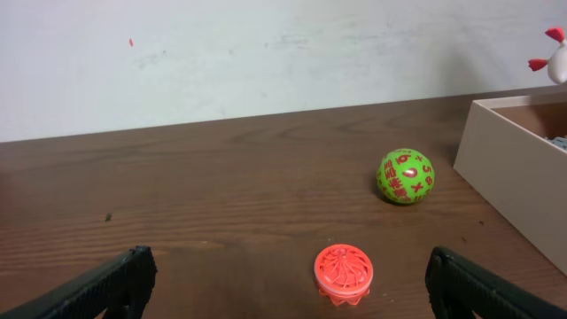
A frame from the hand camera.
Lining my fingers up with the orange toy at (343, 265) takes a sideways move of 2.1 inches to the right.
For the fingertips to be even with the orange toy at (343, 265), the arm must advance 4.8 inches.
